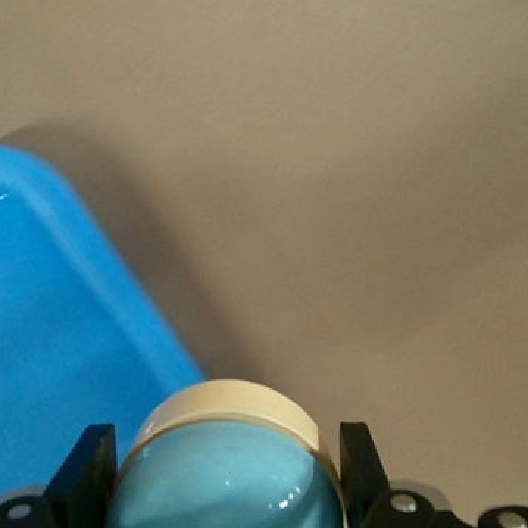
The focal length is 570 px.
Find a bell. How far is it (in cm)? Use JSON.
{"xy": [225, 493], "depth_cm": 12.4}
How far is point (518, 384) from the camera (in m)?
0.301
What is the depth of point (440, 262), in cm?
27.7
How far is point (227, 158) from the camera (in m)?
0.252
